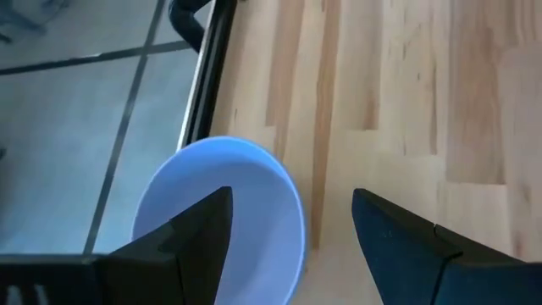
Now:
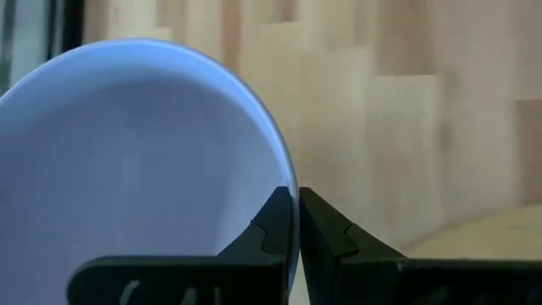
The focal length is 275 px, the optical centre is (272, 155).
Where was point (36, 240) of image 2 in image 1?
hidden
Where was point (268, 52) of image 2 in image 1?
[351, 152]
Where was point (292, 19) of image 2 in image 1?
[373, 128]
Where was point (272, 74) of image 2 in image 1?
[354, 171]
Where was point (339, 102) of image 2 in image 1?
[412, 199]
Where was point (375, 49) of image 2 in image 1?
[447, 157]
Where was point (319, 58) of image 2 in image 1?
[396, 160]
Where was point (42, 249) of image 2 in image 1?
hidden
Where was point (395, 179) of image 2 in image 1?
hidden
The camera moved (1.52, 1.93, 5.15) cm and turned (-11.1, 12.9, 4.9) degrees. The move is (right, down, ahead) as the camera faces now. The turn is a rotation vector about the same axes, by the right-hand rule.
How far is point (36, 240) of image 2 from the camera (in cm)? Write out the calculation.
Match in image 1: hidden, so can't triangulate
Depth ≈ 13.1 cm
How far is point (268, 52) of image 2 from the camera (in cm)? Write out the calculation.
Match in image 1: (351, 152)
Lens distortion: small
Without the rotation = (351, 152) rotated by (11.1, -12.9, -4.9) degrees = (285, 95)
Shift in y = 95 − 52 = 43 px
Pixels from centre = 95 − 155 = -60 px
Depth = (focal length × move down − pixels from centre × move ahead) ÷ shift = (275 × 1.93 − (-60) × 5.15) ÷ 43 = (530.75 − (-309)) ÷ 43 = 839.75 ÷ 43 = 19.5 cm
